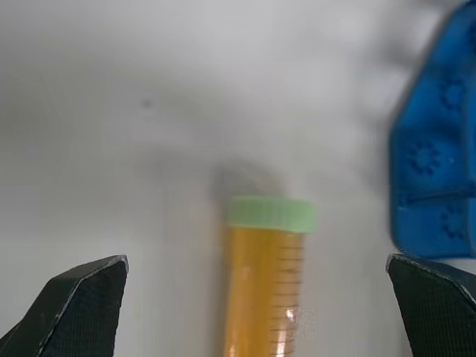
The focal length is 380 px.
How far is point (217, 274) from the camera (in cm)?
17.3
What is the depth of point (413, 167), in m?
0.18
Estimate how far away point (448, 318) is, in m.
0.07
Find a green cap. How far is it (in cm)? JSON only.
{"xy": [288, 216], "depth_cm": 14.6}
